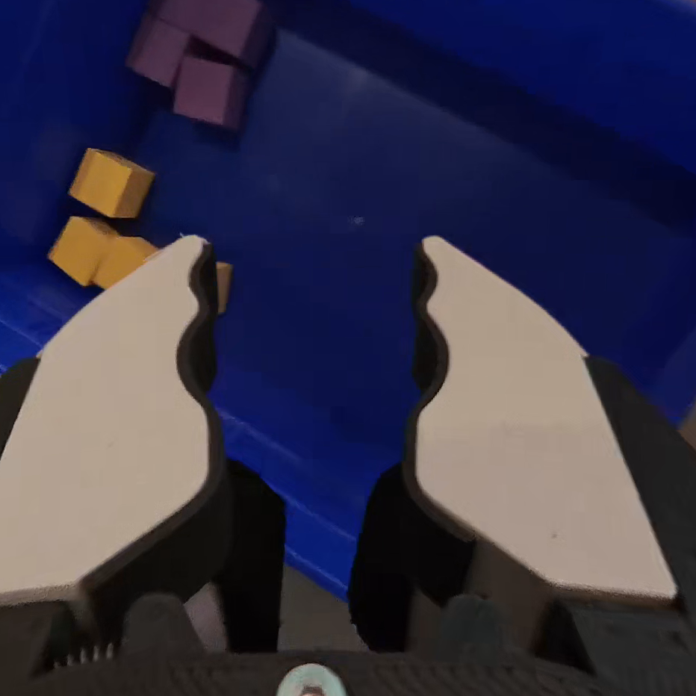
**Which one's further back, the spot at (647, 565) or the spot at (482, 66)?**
spot at (482, 66)

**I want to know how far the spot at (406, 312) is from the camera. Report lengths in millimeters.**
295

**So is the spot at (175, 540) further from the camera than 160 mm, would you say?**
No

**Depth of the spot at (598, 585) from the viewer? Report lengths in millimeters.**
66

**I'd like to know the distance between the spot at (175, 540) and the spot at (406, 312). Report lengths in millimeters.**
234

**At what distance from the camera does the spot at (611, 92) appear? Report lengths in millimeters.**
228

